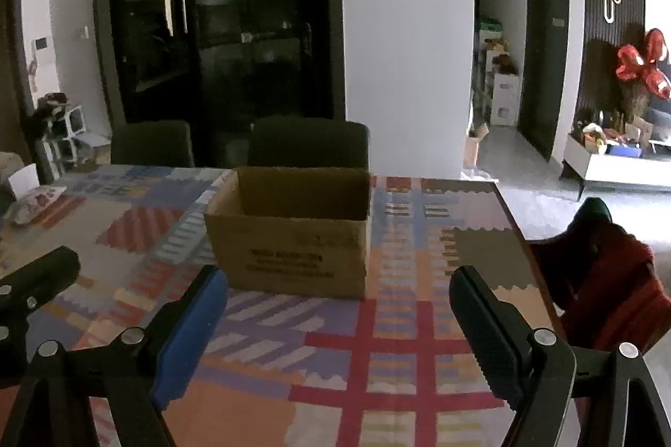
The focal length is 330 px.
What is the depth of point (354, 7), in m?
1.340
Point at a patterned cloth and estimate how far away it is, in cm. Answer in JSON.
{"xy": [326, 400], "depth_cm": 32.8}
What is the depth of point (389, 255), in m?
0.568
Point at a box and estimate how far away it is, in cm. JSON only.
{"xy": [284, 228], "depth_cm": 42.2}
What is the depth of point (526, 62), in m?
2.962
